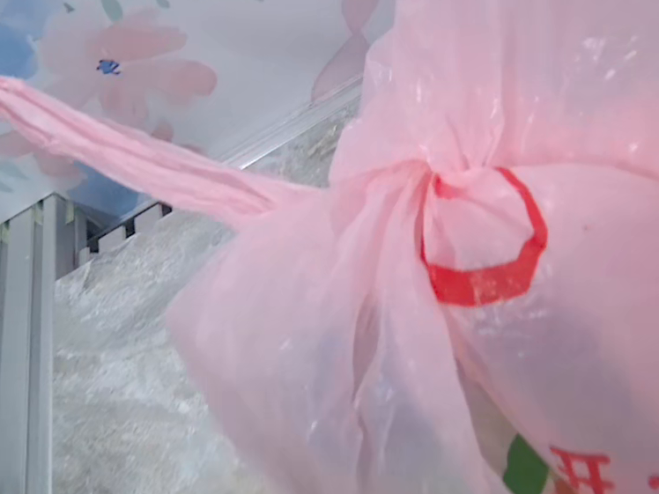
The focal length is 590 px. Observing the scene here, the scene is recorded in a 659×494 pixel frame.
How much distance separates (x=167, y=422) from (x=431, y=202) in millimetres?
234

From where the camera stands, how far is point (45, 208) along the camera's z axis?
444mm

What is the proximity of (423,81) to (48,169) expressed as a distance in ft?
1.193

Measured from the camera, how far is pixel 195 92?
0.409 meters

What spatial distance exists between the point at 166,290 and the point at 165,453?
88 mm

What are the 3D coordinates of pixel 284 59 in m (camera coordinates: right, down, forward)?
(-0.027, -0.116, 0.404)

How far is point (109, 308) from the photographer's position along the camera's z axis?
376 millimetres

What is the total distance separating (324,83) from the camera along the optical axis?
1.387 feet

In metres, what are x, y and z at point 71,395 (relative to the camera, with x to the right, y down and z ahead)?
(-0.139, 0.077, 0.358)

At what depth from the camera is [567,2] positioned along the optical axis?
0.116 meters

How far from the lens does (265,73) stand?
1.342ft

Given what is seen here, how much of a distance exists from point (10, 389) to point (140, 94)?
7.15 inches

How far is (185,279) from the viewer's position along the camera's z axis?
0.357 meters

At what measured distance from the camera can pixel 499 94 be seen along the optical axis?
12.4cm

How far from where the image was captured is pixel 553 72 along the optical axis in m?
0.119

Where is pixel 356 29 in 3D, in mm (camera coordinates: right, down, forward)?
(20, -136, 398)

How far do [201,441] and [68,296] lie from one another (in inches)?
5.80
